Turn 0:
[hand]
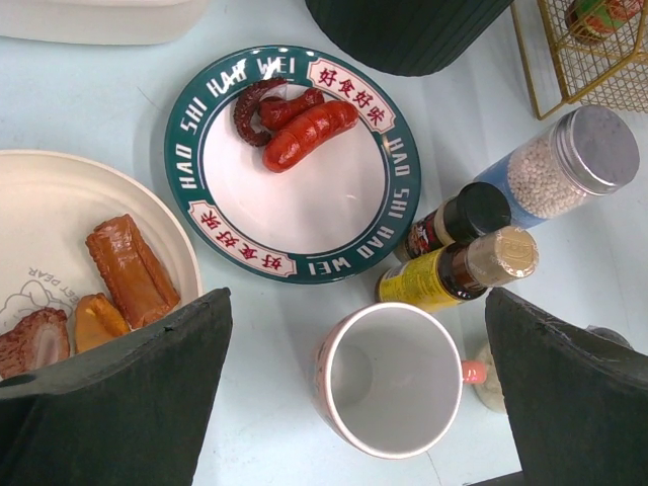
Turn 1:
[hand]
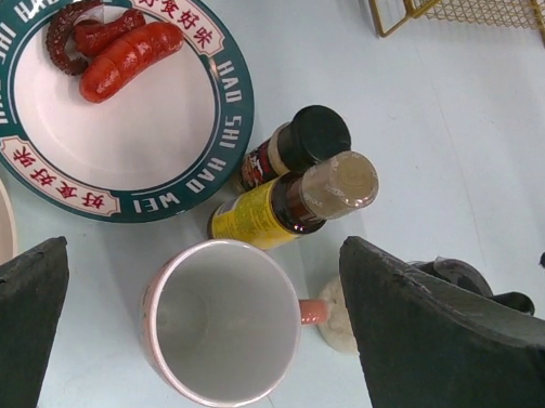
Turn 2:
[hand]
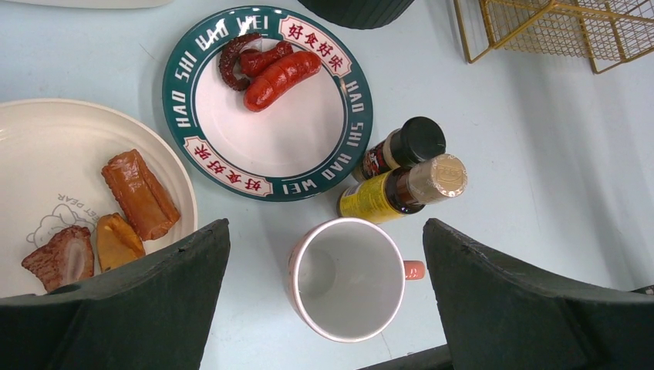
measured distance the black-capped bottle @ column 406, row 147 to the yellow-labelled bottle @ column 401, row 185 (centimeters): 4.0
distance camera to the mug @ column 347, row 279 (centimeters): 29.2
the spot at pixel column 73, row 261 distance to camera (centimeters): 24.8
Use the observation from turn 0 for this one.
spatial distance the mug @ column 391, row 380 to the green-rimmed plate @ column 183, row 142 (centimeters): 22.5
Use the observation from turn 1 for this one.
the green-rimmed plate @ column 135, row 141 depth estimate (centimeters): 33.0
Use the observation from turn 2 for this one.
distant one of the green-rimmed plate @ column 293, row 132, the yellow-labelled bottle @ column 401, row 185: green-rimmed plate
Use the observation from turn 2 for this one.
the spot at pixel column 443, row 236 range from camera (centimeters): 12.4
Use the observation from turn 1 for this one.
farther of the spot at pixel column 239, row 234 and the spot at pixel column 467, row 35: spot at pixel column 467, row 35
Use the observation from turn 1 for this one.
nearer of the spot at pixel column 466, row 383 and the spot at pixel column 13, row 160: spot at pixel column 466, row 383
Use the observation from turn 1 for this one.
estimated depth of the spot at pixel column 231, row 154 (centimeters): 34.8
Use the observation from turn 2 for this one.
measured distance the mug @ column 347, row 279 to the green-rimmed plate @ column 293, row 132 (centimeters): 15.2
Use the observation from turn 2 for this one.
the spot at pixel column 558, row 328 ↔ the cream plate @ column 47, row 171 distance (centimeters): 33.5
